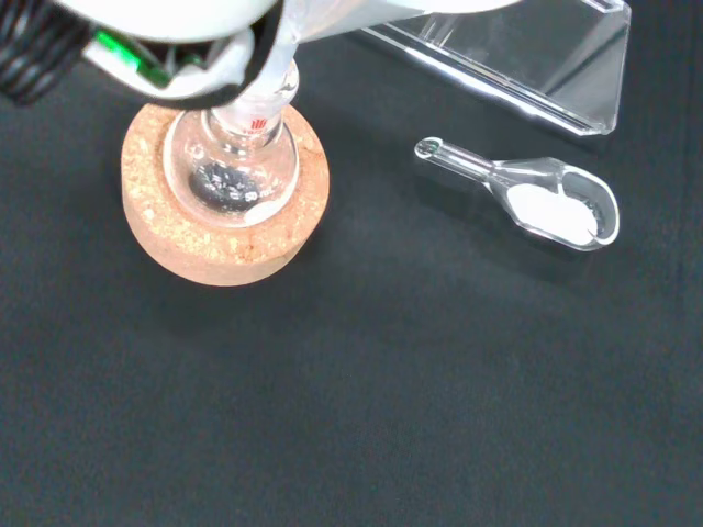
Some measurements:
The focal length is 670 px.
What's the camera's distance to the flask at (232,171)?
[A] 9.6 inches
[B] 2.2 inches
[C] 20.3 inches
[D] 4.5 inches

[A]

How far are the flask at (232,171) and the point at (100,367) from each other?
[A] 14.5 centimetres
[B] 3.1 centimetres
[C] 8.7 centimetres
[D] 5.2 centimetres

[C]

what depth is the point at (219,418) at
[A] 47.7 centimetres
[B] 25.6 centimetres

[B]

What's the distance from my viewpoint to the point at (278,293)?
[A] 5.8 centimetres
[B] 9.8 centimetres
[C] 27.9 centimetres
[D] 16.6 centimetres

[C]

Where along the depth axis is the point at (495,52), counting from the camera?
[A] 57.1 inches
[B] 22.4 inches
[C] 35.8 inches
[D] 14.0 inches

[D]

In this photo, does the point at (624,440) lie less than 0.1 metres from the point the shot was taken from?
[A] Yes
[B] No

[B]

